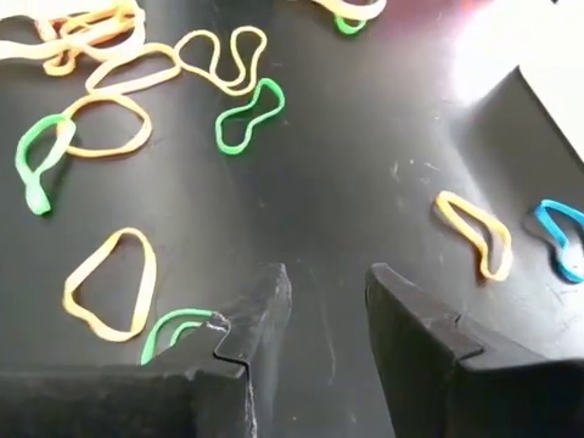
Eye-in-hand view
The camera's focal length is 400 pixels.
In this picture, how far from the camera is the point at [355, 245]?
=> 0.269 metres.
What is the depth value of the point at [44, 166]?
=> Around 0.253 metres.
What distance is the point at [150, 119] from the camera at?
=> Roughly 0.291 metres.
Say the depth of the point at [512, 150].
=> Around 0.331 metres.
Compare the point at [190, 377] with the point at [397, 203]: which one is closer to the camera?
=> It's the point at [190, 377].
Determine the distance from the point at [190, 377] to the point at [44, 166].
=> Around 0.268 metres, point to point.
